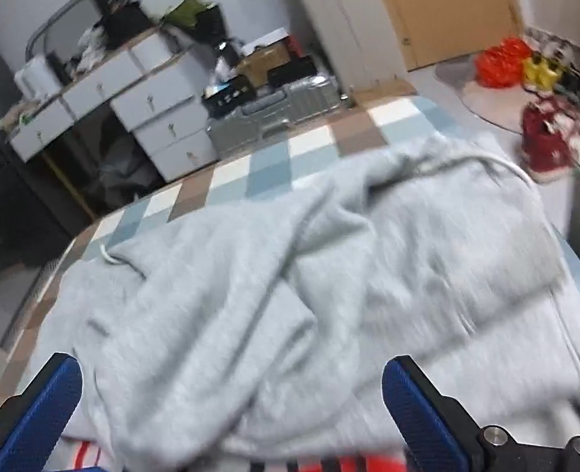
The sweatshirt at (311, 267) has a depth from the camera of 25.5 cm.
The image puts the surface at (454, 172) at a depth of 26.8 cm.
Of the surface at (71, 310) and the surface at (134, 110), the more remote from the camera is the surface at (134, 110).
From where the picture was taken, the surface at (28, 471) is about 5.7 cm away.
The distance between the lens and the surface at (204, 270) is 26.3 cm.
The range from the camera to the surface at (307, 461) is 17.3 cm.
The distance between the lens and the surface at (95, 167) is 176.5 cm.
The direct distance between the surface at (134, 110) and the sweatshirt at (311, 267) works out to 126.5 cm.
